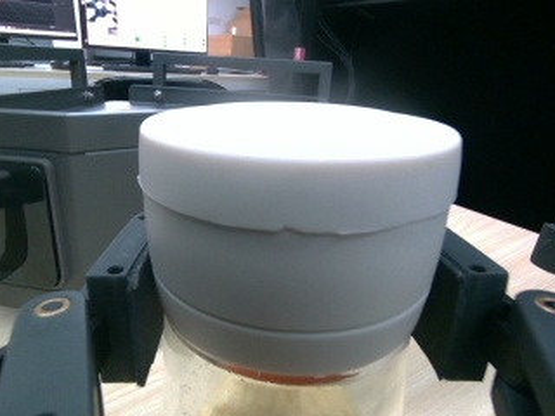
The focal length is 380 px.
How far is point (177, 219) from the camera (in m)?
0.063
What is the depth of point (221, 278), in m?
0.062
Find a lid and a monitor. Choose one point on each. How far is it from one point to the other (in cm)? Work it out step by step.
Lid: pixel (302, 167), depth: about 5.2 cm
Monitor: pixel (139, 26), depth: about 178.3 cm
Offset in the image plane: about 99.4 cm
Depth offset = 178.3 - 5.2 = 173.1 cm
Total distance = sqrt(offset in the image plane^2 + depth offset^2) = sqrt(99.4^2 + 173.1^2) = 199.6 cm
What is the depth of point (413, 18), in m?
1.331
